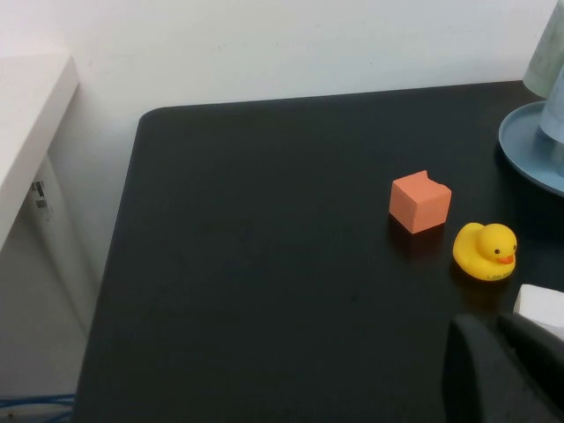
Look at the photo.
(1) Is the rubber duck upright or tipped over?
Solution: The rubber duck is upright.
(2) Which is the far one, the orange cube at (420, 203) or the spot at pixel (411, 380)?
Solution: orange cube at (420, 203)
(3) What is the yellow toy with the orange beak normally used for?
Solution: It is normally used as a bath toy that floats on water.
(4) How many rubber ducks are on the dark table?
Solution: There is one rubber duck on the table.
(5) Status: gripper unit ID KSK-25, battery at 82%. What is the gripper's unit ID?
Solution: The gripper's unit ID is KSK-25.
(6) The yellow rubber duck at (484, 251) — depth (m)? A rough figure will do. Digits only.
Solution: 0.45
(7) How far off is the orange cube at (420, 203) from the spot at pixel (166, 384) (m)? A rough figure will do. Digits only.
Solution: 0.27
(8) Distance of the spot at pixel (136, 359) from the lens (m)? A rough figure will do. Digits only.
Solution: 0.40
